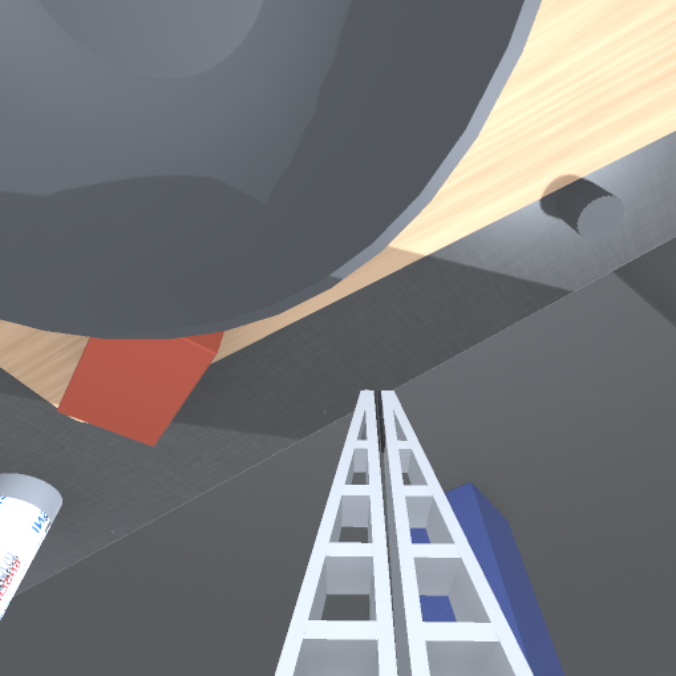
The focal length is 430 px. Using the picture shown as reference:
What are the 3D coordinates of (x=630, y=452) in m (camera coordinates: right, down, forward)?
(0.960, 0.376, 1.395)

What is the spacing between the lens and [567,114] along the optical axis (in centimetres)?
14.8

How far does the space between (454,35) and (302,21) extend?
0.054 meters

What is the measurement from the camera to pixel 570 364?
116.6cm

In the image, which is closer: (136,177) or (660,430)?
(136,177)

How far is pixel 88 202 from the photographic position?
0.133 meters

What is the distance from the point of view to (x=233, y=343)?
0.657 feet

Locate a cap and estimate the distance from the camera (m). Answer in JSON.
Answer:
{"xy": [590, 209], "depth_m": 0.150}

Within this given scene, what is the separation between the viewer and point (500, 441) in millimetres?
1345

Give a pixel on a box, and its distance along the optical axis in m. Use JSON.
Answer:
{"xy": [137, 383], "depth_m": 0.175}

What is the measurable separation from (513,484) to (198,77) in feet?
5.264

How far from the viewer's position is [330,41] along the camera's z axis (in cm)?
12.3

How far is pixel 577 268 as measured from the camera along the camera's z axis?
7.21 inches

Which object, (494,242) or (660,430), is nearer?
(494,242)

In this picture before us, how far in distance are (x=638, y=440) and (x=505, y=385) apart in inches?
21.64

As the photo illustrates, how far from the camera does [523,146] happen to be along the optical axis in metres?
0.154

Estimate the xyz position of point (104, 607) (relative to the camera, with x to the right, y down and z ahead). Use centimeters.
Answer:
(-105.4, 121.9, 193.7)

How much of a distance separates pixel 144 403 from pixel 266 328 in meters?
0.060
